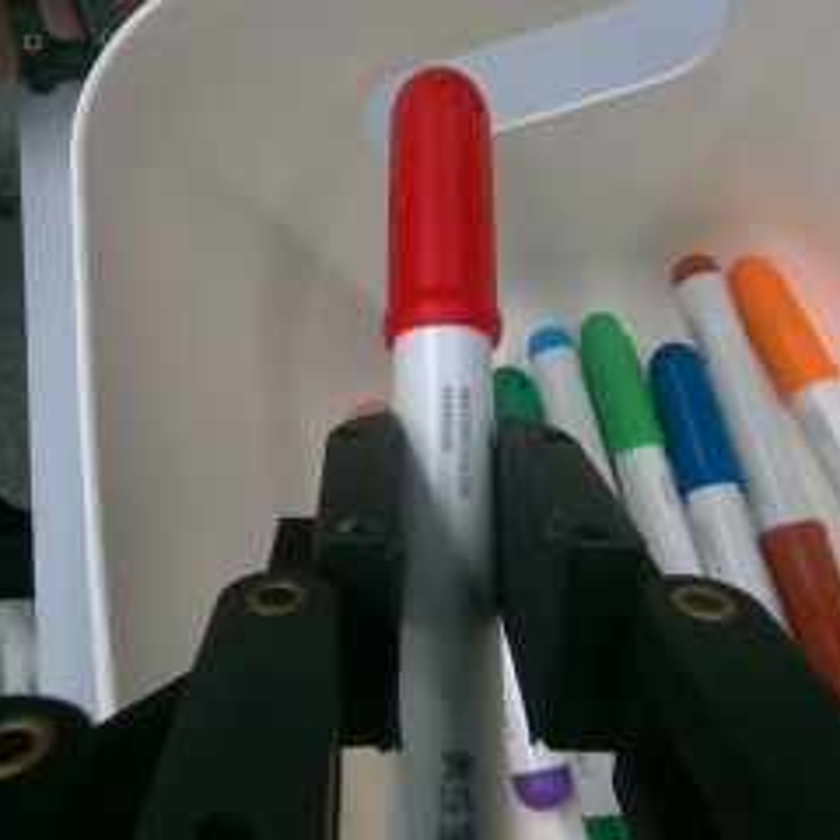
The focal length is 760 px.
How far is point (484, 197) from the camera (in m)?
0.12
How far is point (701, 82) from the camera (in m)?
0.18
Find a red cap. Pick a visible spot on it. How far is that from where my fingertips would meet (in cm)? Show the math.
Where the fingertips would meet: pixel (430, 465), depth ≈ 11.2 cm
Red cap: pixel (439, 292), depth ≈ 10.1 cm
Forward = object depth − fingertip depth = 10.1 − 11.2 = -1.1 cm
Right of the fingertips ≈ 0.0 cm
Down from the fingertips ≈ -2.3 cm
Straight-line distance = √(forward² + right² + down²) = √((-1.1)² + 0.0² + (-2.3)²) = 2.5 cm
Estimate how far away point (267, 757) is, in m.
0.05
